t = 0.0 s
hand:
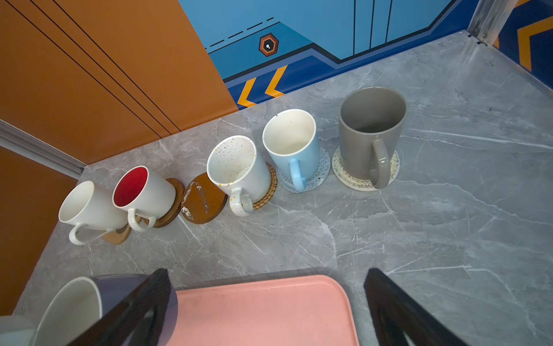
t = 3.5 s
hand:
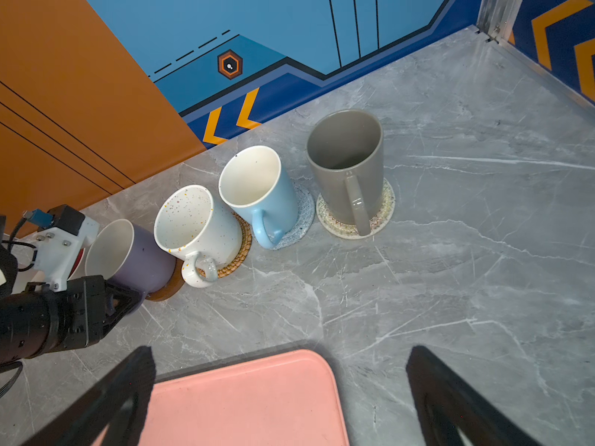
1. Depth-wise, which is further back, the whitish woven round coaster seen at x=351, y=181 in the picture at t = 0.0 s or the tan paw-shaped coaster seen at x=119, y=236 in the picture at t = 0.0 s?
The tan paw-shaped coaster
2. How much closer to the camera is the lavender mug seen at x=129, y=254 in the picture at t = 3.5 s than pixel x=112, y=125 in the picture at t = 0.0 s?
10.2in
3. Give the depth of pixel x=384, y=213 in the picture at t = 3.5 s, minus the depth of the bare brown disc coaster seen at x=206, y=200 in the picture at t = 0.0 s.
-2.8in
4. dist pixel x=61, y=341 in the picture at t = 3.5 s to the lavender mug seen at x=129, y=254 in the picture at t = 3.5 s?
4.1in
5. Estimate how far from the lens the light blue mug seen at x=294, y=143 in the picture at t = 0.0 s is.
13.7in
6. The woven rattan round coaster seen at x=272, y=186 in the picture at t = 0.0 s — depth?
14.9in
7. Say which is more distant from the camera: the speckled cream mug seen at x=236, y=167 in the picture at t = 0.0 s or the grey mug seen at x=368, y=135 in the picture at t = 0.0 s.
The speckled cream mug
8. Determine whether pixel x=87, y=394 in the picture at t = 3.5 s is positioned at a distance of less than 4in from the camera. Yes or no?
Yes
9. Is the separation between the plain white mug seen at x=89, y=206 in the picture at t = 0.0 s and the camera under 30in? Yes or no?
Yes
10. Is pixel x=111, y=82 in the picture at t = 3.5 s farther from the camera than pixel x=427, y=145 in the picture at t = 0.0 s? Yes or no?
Yes
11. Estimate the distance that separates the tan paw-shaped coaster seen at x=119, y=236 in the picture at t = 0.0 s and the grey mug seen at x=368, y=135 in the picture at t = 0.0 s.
21.2in
